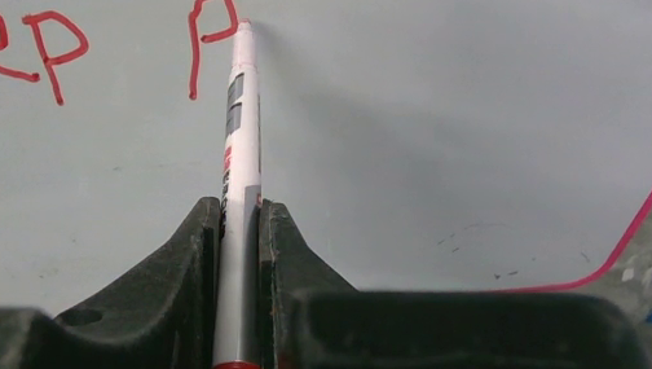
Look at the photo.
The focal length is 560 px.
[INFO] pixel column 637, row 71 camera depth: 266 mm
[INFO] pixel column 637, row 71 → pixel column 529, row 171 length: 68 mm
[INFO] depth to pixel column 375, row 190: 289 mm
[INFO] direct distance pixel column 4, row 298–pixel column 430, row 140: 238 mm
